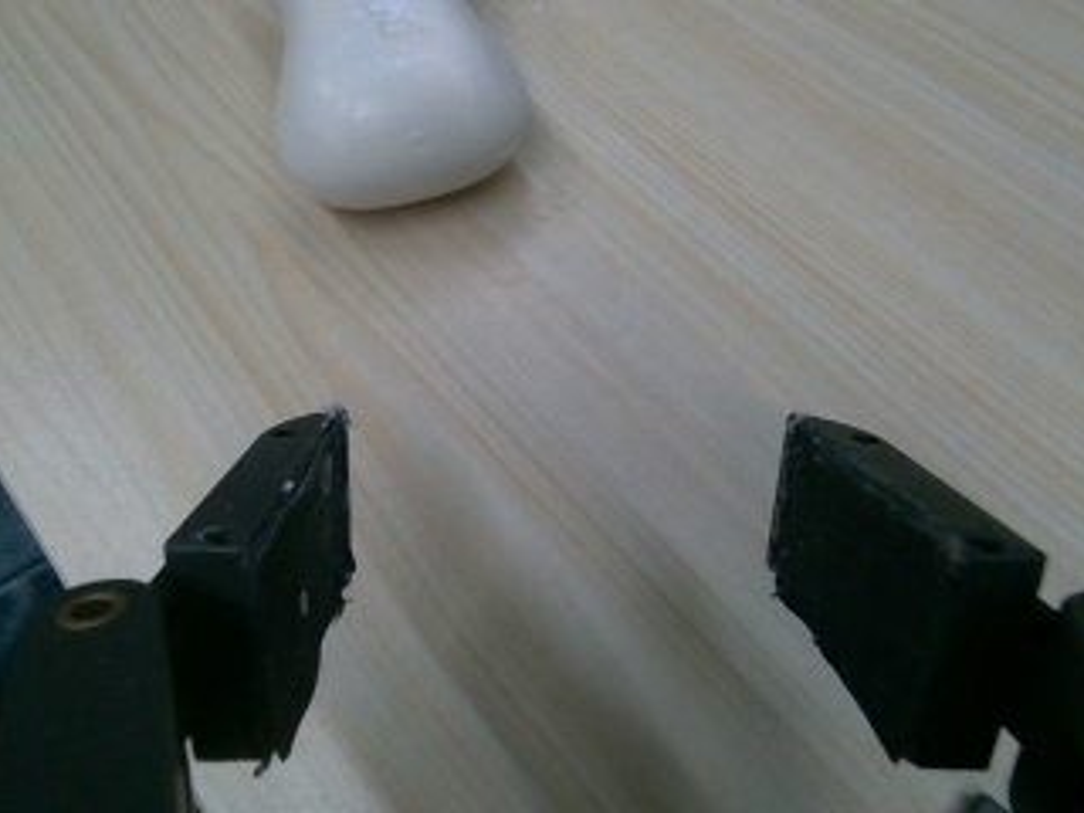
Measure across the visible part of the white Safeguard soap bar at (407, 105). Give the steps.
Actual size ≈ 4.8 cm
Opposite edges: (279, 105), (526, 105)
Size in pixels = 526 − 279 = 247 px
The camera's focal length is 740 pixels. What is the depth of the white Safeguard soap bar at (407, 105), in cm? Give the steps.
Distance from the camera = focal length × actual size / size in pixels = 740 × 4.8 / 247 = 14.4 cm
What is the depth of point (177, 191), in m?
0.166
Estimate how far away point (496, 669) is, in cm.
12.6
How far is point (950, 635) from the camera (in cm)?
6.8
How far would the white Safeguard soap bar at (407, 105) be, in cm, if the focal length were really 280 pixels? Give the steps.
Distance from the camera = focal length × actual size / size in pixels = 280 × 4.8 / 247 = 5.4 cm
